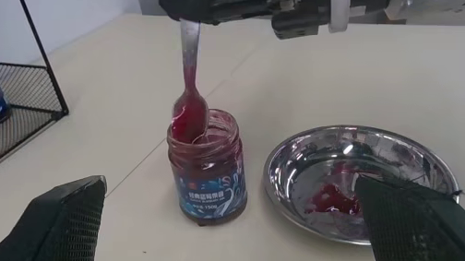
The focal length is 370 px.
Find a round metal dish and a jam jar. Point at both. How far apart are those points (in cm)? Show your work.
Round metal dish: at (321, 157), depth ~ 31.9 cm
Jam jar: at (208, 166), depth ~ 25.0 cm
Gap in the image plane ~ 10.0 cm
Depth gap = 31.9 - 25.0 = 6.9 cm
Total distance = sqrt(gap in the image plane**2 + depth gap**2) = sqrt(10.0**2 + 6.9**2) = 12.1 cm
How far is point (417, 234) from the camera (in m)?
0.07
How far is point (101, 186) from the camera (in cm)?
10.2
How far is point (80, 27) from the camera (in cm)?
75.6
